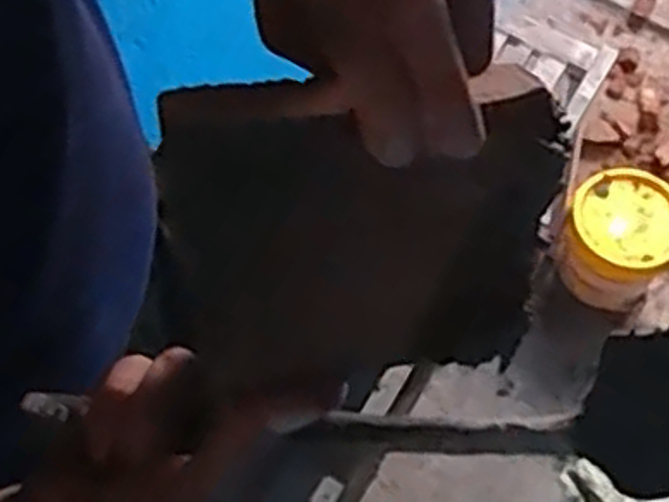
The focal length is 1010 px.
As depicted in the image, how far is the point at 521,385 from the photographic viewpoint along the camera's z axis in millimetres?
2287

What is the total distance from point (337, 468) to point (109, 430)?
100.0 centimetres

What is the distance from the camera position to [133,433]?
0.393m

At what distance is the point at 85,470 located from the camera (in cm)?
38.8

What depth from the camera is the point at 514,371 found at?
93.01 inches

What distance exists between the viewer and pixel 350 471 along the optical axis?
137.0cm

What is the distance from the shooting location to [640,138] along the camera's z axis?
8.357 ft

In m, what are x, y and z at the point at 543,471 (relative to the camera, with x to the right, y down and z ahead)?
(0.433, 0.458, 2.110)

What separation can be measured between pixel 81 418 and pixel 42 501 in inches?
1.35

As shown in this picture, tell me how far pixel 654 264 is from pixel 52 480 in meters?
1.886

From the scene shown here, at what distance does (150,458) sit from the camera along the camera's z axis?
388 mm

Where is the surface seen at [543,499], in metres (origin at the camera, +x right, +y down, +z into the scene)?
(0.439, 0.522, 2.138)

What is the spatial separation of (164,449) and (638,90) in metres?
2.406

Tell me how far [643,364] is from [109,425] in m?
0.209

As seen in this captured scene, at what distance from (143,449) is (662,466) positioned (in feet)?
0.668

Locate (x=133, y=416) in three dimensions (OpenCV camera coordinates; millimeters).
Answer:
(-79, 65, 395)

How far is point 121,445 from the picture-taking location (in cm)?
39.1

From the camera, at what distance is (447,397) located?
2239mm
